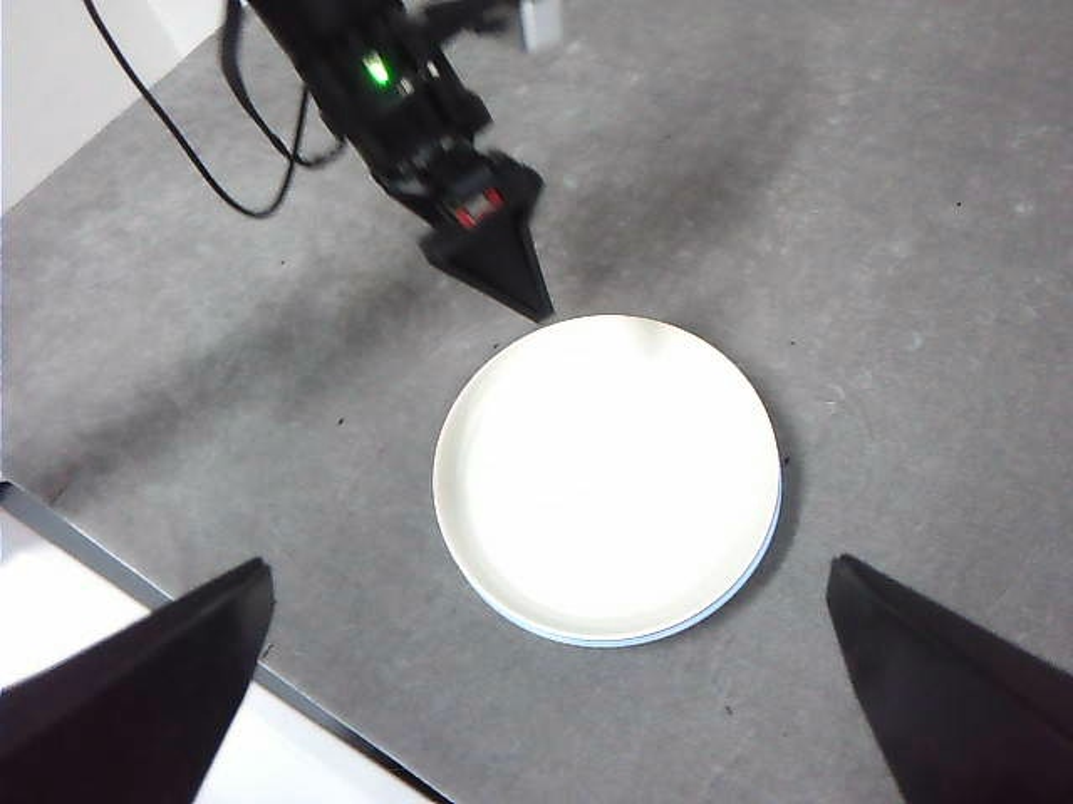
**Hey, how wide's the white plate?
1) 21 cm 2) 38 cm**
1

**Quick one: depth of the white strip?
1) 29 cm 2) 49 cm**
2

